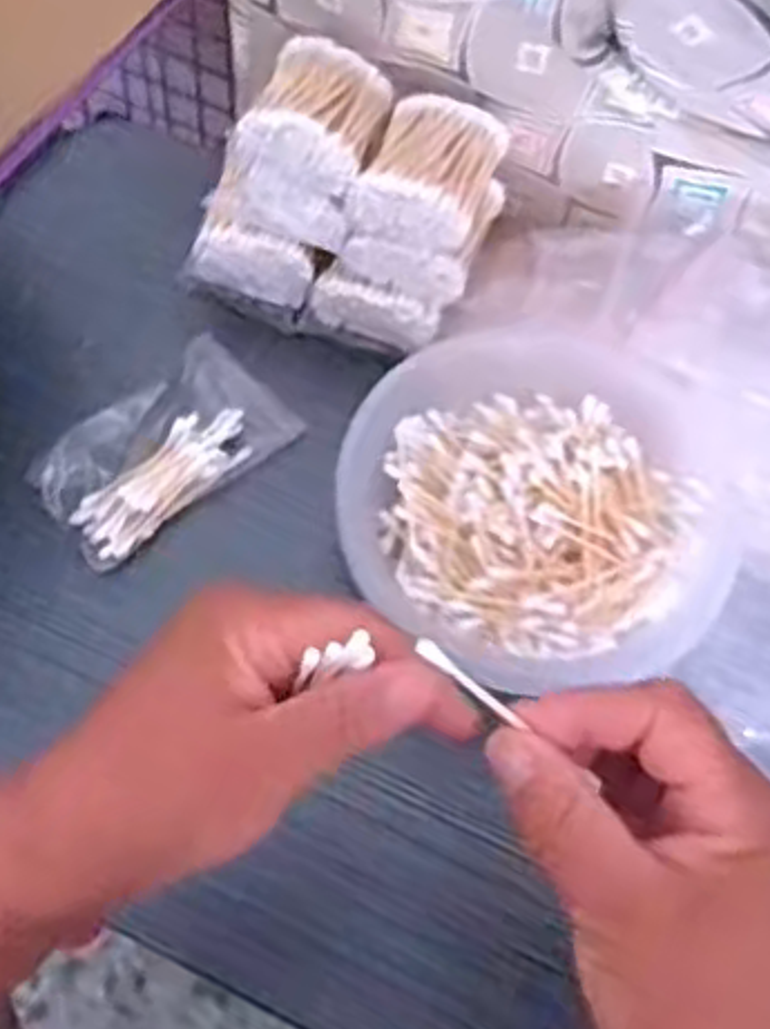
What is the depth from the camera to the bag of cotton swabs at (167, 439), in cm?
60.8
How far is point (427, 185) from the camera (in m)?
0.58
